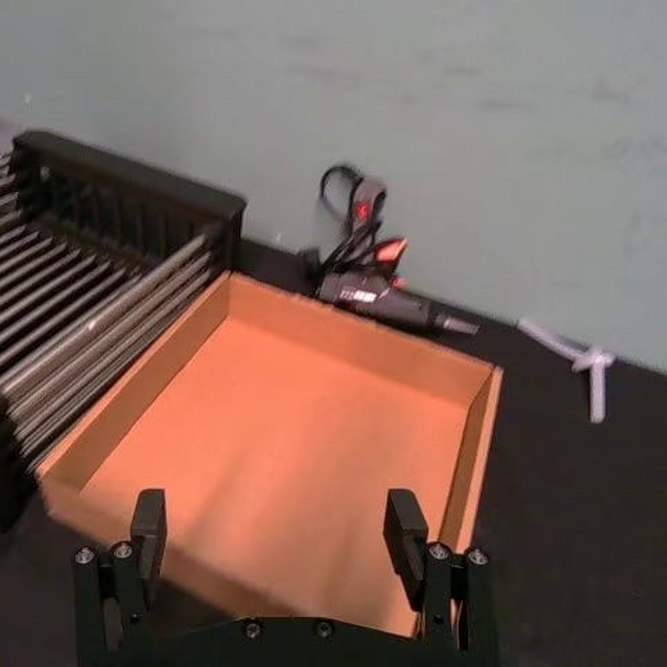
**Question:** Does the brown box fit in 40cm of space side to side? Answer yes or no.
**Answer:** Yes

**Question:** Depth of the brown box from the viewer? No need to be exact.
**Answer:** About 36cm

